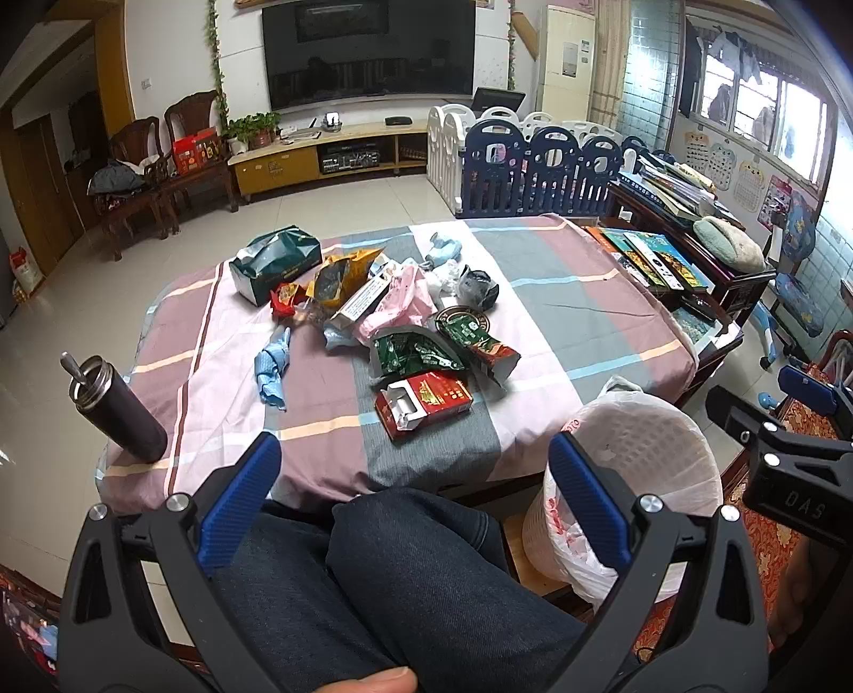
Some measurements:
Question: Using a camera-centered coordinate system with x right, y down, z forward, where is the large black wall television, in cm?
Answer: [-52.8, -215.2, 183.4]

